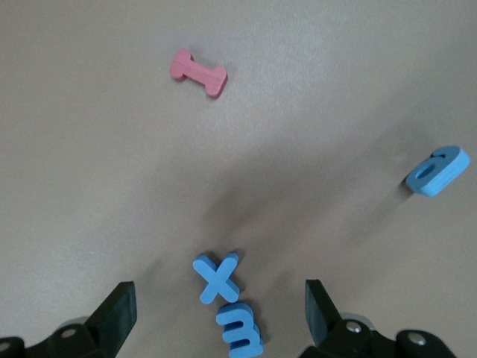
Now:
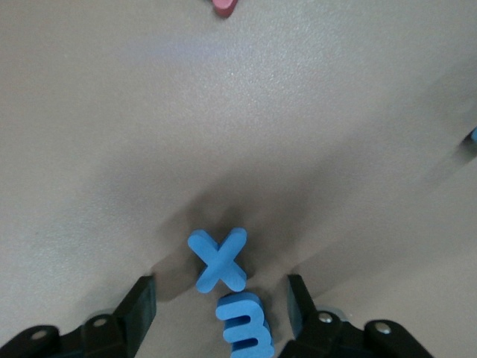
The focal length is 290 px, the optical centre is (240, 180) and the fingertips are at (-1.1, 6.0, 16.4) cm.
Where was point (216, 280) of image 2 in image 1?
[215, 294]
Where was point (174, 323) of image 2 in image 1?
[185, 328]
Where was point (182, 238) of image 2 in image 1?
[188, 261]
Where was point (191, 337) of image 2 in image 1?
[198, 339]
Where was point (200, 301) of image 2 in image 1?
[204, 310]
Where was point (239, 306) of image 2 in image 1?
[234, 313]
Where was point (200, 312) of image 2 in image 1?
[205, 318]
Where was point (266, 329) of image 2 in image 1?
[255, 332]
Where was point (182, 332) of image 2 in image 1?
[191, 335]
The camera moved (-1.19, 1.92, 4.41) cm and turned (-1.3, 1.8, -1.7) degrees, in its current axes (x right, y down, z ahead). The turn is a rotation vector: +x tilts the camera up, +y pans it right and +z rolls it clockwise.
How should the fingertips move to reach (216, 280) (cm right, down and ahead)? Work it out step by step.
Match in image 1: (215, 294)
Lens distortion: small
Without the rotation = (215, 294) rotated by (1.3, -1.8, 1.7) degrees = (203, 286)
Disparity in x = 203 − 216 = -13 px
Pixels from centre = 203 − 240 = -37 px
Depth = (focal length × move right − pixels from centre × move ahead) ÷ disparity = (290 × (-1.19) − (-37) × 4.41) ÷ (-13) = (-345.1 − (-163.17)) ÷ (-13) = -181.93 ÷ (-13) = 14.0 cm
Right of the camera = (x − centre x) × depth ÷ focal length = (216 − 240) × 14.0 ÷ 290 = -1.2 cm
Down from the camera = (y − centre y) × depth ÷ focal length = (280 − 180) × 14.0 ÷ 290 = 4.8 cm
From the fingertips = (right, down, depth) − fingertips = (-1.2, 4.8, 14.0) − (-1.1, 6.0, 16.4) = (-0.1, -1.2, -2.4) cm
Would the fingertips close on that exact spot? maybe
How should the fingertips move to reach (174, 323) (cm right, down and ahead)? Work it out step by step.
Match in image 1: (185, 328)
Lens distortion: small
Without the rotation = (185, 328) rotated by (1.3, -1.8, 1.7) degrees = (172, 319)
Disparity in y = 319 − 323 = -4 px, too small to triangulate
Estimated depth ≈ 15.8 cm
Right of the camera = (x − centre x) × depth ÷ focal length = (174 − 240) × 15.8 ÷ 290 = -3.6 cm
Down from the camera = (y − centre y) × depth ÷ focal length = (323 − 180) × 15.8 ÷ 290 = 7.8 cm
From the fingertips = (right, down, depth) − fingertips = (-3.6, 7.8, 15.8) − (-1.1, 6.0, 16.4) = (-2.5, 1.8, -0.6) cm
Would the fingertips close on that exact spot? no
